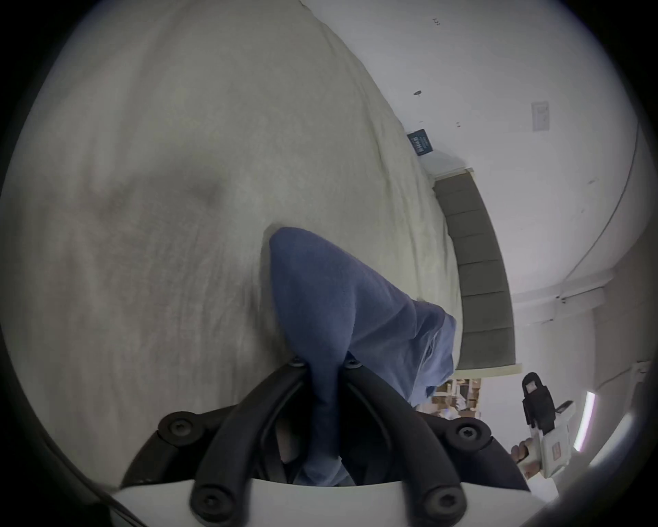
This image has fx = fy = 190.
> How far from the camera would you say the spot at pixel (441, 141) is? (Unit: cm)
90.0 cm
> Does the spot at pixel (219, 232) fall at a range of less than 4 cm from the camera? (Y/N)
N
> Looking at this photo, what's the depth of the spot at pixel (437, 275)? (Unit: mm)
521 mm
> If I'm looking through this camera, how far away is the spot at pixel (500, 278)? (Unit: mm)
655 mm
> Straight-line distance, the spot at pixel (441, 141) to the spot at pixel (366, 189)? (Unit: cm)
114.8 cm
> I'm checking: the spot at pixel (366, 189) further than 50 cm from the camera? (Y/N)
N
